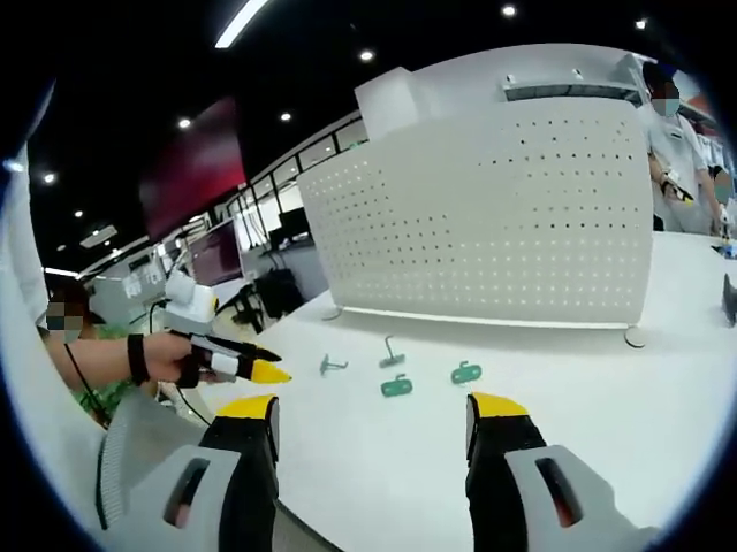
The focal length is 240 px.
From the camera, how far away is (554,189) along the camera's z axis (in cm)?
25.8

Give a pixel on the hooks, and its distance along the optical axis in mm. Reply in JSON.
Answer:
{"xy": [397, 386], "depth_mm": 319}

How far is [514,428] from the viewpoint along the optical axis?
0.226ft

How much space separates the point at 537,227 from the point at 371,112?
2.924m

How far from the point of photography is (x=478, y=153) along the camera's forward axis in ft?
0.998

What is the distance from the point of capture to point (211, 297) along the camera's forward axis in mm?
265

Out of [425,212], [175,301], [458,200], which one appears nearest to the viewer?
[175,301]

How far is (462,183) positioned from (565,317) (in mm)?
290

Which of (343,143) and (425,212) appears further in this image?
(343,143)

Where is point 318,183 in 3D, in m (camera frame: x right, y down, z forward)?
(-0.123, -0.232, 0.515)

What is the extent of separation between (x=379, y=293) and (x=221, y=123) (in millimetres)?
721

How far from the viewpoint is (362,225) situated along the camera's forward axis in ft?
1.628

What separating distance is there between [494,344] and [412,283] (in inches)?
7.93

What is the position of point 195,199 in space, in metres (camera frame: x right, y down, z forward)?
(-0.599, -0.288, 0.626)

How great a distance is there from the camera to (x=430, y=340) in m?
0.426

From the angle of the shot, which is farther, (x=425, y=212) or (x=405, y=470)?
(x=425, y=212)

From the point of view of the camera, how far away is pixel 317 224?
1.888 ft

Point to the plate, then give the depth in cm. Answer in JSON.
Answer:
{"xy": [507, 219], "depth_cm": 32.4}

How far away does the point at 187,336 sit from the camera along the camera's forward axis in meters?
0.240
